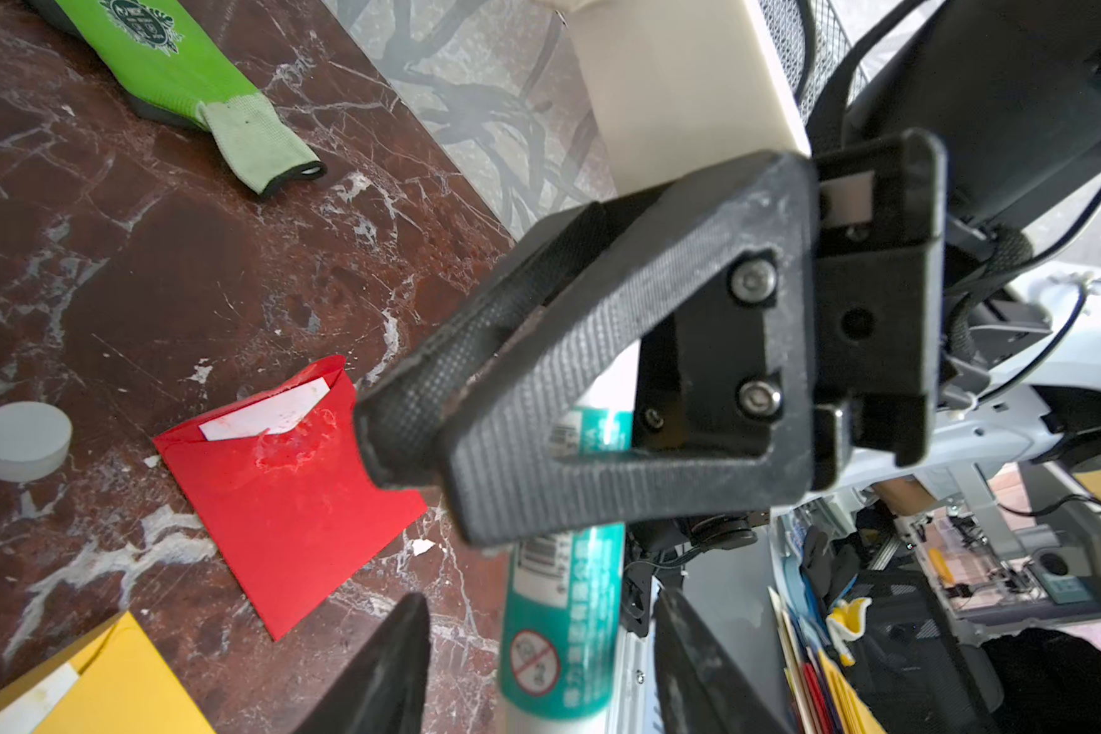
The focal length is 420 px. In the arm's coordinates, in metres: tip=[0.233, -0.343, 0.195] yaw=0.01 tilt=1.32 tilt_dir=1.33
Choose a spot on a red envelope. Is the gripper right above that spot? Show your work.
Red envelope: pixel (288, 503)
Going straight down, the gripper lands at: (265, 704)
Error right in the picture: about -0.024 m, ignoring height (the point only appears right of the landing spot because of the viewpoint)
Error up in the picture: about 0.082 m
Picture right, in the arm's axes = (cos(yaw), sin(yaw)) = (cos(0.01), sin(0.01)) = (1.000, 0.010)
Picture up, in the arm's axes = (-sin(yaw), cos(yaw)) = (-0.010, 1.000)
Move = error right * picture right + error up * picture up = -0.024 * (1.000, 0.010) + 0.082 * (-0.010, 1.000) = (-0.025, 0.082) m
Goal = tip + move = (0.233, -0.343) + (-0.025, 0.082) = (0.208, -0.261) m
Distance to move = sqrt((-0.025)^2 + 0.082^2) = 0.086 m
Lined up (within 0.02 m)? 0.086 >= 0.02, so no
